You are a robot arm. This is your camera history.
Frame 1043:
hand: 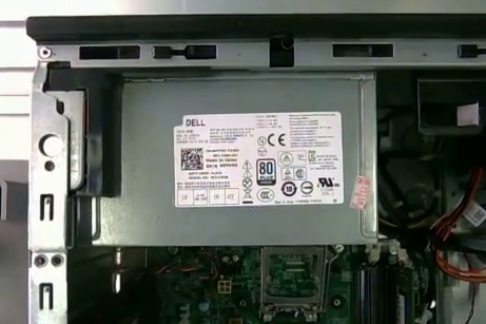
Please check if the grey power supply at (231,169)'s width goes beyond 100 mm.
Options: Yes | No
No
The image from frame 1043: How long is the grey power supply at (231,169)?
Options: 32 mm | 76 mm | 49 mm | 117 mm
117 mm
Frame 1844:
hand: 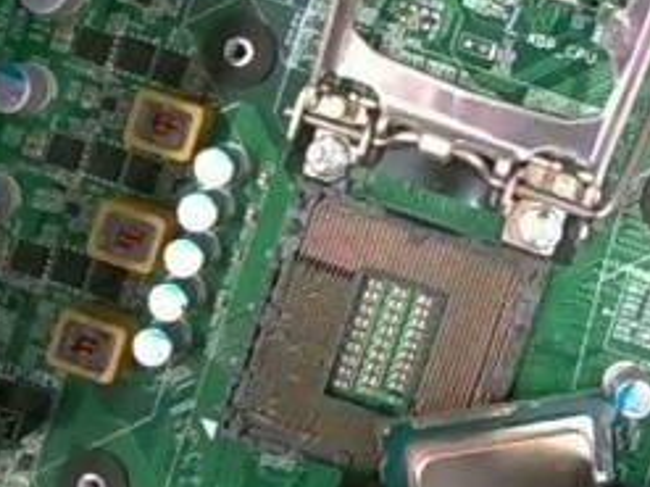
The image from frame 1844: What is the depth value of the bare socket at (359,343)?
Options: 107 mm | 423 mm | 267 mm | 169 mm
169 mm
